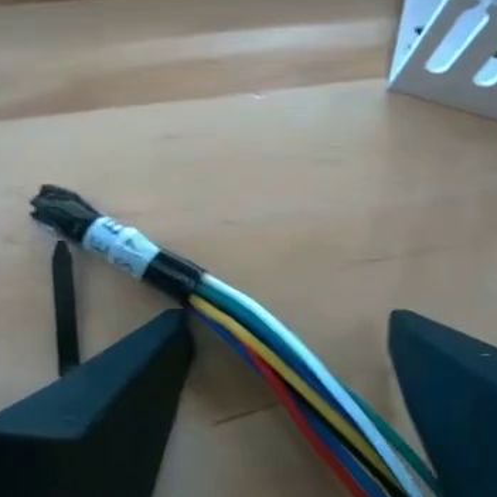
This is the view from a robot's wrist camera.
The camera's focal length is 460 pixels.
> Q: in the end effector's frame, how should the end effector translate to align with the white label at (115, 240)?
3.8 cm to the left; 2.3 cm up
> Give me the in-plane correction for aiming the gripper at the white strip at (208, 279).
1.8 cm to the left; 1.4 cm up
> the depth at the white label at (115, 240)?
approximately 10.0 cm
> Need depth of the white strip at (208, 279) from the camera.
approximately 10.3 cm
